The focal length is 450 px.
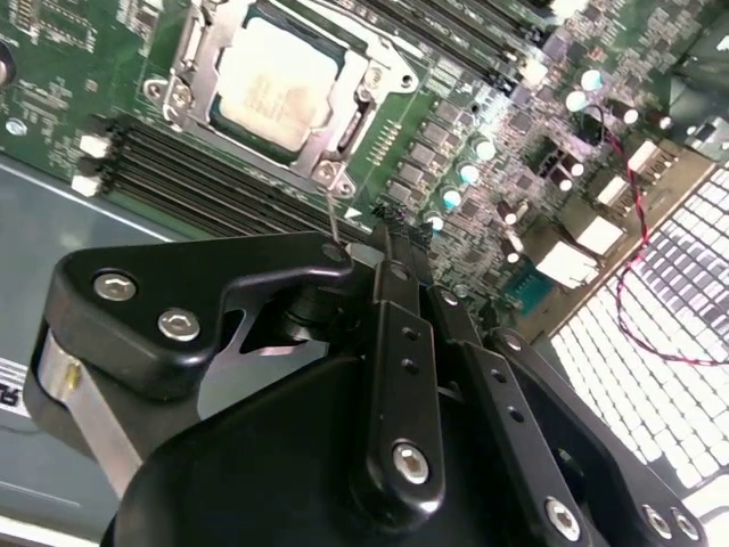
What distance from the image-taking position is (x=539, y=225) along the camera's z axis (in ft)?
0.73

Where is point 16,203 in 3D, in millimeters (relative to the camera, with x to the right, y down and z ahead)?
(-152, -30, 197)

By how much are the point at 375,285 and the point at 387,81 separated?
0.11 m

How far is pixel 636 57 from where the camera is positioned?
184mm

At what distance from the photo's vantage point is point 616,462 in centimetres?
8.7

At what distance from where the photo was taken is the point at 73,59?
0.622 ft

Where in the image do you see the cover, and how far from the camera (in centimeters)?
(188, 86), 18.9 centimeters

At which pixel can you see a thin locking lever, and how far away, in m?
(333, 218), 0.221 m

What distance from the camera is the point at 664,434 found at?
0.15m

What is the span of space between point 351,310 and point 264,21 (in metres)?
0.13

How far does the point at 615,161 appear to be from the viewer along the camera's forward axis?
20.1 cm

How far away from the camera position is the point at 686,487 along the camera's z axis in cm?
13.3

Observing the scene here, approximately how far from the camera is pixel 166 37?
0.605ft

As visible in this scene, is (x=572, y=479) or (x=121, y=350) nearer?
(x=121, y=350)

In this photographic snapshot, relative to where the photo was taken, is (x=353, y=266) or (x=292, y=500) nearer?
(x=292, y=500)

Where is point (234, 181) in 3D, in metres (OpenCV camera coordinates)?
(-0.061, -0.042, 0.215)

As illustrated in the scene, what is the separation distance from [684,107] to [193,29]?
0.20m

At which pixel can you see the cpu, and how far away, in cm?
(276, 86), 18.6 cm

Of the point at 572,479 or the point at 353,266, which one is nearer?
the point at 572,479
